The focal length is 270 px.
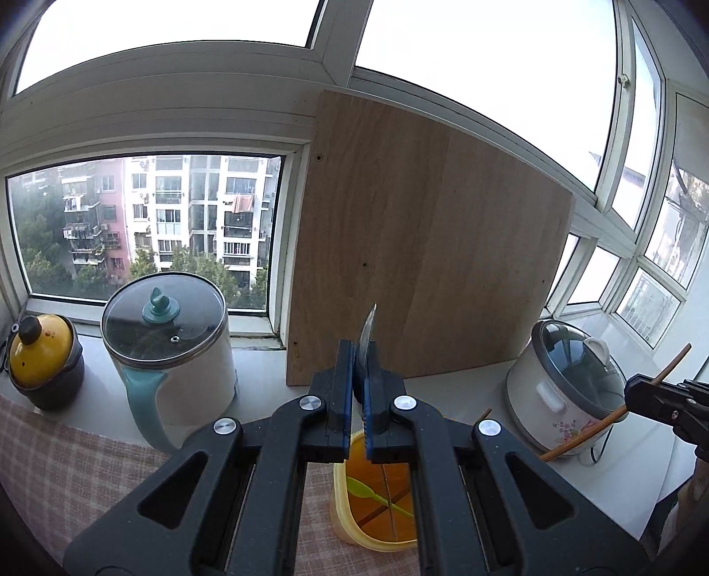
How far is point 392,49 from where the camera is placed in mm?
309

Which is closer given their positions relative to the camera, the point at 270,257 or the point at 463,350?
the point at 270,257

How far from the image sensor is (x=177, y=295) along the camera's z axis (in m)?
0.288

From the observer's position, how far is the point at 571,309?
2.878ft

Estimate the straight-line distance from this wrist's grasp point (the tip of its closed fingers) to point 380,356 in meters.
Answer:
0.308

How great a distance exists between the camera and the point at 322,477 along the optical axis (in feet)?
0.902

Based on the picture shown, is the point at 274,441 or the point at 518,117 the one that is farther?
the point at 518,117

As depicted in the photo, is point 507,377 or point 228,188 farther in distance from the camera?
point 507,377

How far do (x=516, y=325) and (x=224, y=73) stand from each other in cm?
66.5

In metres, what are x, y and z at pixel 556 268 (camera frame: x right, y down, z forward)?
(0.446, -0.025, 0.488)

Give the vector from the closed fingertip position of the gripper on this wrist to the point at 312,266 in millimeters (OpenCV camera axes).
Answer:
(-52, -51, 201)

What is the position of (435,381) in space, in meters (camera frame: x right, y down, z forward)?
(0.149, 0.190, 0.470)

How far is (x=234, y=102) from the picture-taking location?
0.242 m

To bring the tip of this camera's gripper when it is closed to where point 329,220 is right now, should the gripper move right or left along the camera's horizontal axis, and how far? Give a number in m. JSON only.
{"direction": "left", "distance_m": 0.030}

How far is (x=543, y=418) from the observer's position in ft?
1.057

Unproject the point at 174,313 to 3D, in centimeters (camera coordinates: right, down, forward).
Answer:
(-20.5, 3.8, 25.9)

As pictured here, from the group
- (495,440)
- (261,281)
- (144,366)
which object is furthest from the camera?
(261,281)

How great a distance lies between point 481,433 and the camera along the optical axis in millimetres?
62

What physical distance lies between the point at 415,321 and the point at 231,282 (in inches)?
12.47

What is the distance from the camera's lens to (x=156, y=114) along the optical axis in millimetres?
214

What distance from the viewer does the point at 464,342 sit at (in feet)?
1.554

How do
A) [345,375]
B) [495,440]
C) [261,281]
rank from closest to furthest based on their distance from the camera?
[495,440], [345,375], [261,281]

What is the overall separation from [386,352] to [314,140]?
12.74 inches

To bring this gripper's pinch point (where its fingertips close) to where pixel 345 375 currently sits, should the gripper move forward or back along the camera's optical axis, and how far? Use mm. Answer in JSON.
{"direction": "back", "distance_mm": 38}

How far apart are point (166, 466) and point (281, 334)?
431 millimetres

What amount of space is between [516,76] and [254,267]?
0.646 meters

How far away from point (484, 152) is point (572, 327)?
40.6 centimetres
